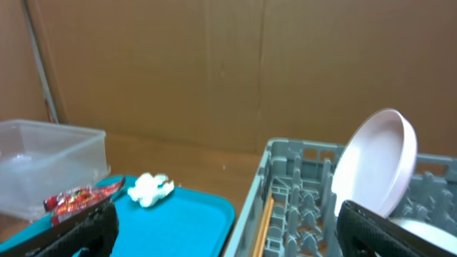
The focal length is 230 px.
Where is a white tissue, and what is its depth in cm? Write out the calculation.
Location: (146, 193)
Endpoints: (138, 200), (164, 175)
Size in the image = √((164 - 138)² + (200 - 175)²) = 36 px
Physical size ≈ 6.4 cm
Depth = focal length × physical size / size in the image = 230 × 6.4 / 36 = 40.9 cm
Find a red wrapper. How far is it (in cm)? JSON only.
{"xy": [66, 203], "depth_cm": 37.9}
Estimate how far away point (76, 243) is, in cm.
7.1
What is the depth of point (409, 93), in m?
0.492
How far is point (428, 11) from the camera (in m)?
0.442
